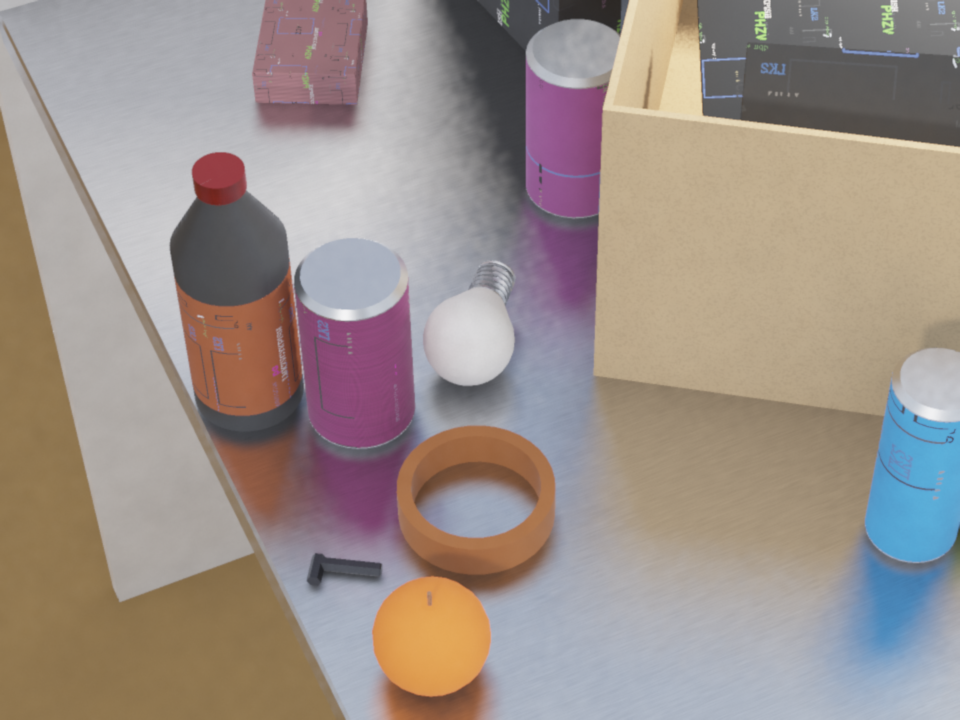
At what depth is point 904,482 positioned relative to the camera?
48.00 inches

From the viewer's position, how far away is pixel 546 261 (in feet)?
4.723

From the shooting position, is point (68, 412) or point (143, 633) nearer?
point (143, 633)

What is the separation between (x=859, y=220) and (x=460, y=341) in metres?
0.253

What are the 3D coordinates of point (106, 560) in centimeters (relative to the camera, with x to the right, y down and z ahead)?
(-37.3, 20.0, 219.7)

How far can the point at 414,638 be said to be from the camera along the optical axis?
1.175m

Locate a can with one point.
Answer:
(567, 114)

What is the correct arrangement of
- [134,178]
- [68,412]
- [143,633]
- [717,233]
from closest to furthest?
1. [717,233]
2. [134,178]
3. [143,633]
4. [68,412]

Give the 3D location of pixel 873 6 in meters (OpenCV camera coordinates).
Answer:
(0.246, -0.221, 1.376)

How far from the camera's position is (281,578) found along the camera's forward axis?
1.271 metres

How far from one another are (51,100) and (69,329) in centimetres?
36.2

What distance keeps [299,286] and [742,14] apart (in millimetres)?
343

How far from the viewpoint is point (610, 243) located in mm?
1284

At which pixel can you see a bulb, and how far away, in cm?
(473, 329), 132.8 cm

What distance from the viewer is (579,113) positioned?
1.391m

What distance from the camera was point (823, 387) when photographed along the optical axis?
4.391ft

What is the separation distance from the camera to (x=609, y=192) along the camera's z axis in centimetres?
125.4

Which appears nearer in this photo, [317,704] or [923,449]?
[923,449]

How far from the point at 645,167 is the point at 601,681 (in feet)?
0.945
